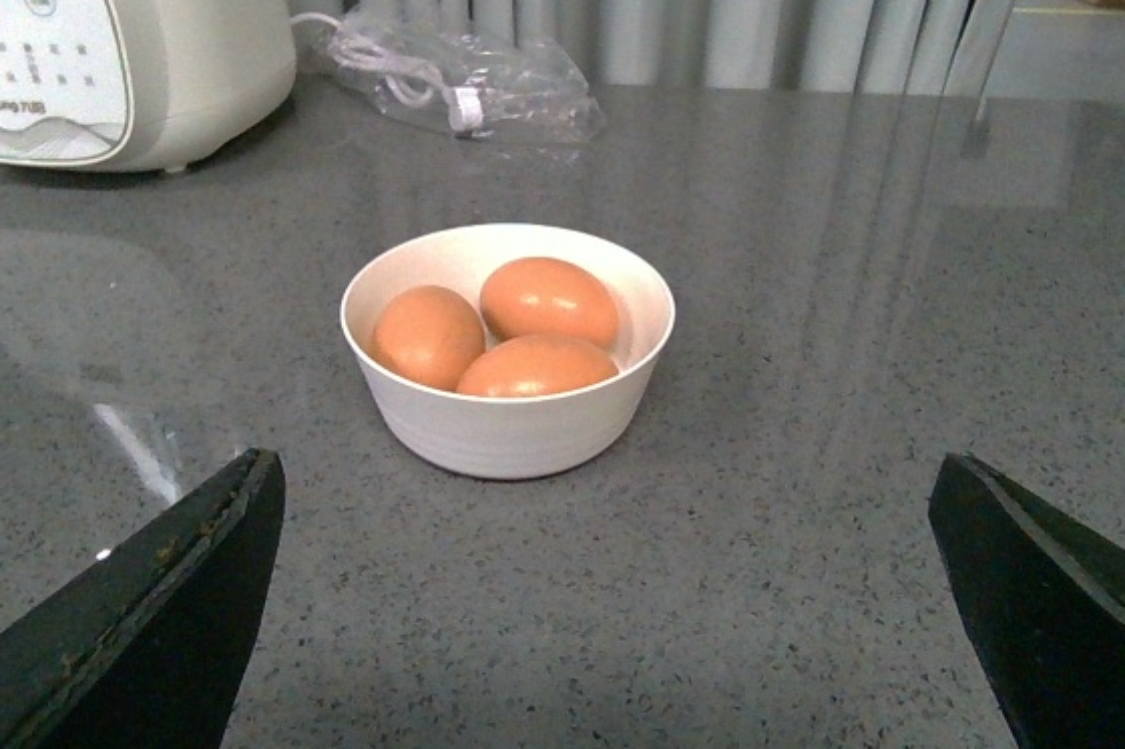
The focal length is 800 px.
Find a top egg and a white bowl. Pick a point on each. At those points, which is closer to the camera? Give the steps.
Top egg: at (535, 296), depth ~ 30.5 cm
White bowl: at (509, 438), depth ~ 25.0 cm
Comparison: 25.0 < 30.5
Answer: white bowl
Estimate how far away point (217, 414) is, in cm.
30.4
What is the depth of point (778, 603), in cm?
23.2
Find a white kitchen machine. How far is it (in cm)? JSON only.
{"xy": [89, 7], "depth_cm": 41.1}
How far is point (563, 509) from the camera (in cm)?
26.3
